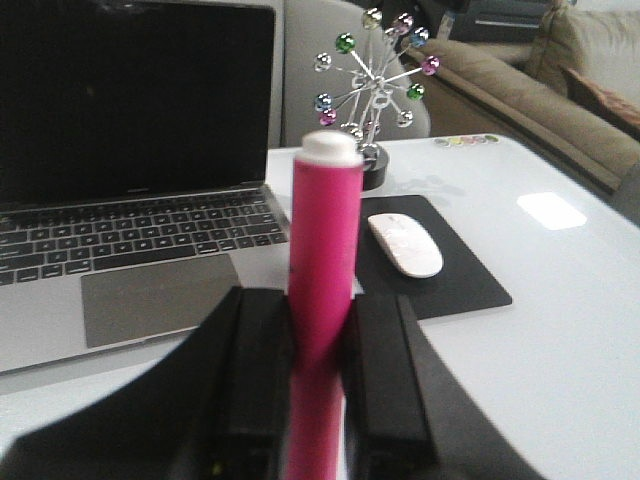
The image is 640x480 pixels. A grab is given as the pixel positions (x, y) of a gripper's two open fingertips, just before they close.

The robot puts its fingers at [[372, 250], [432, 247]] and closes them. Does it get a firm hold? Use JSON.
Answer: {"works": true}

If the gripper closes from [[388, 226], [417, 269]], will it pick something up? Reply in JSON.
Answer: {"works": false, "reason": "too_narrow"}

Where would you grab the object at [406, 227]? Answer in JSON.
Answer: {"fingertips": [[390, 276], [446, 265]]}

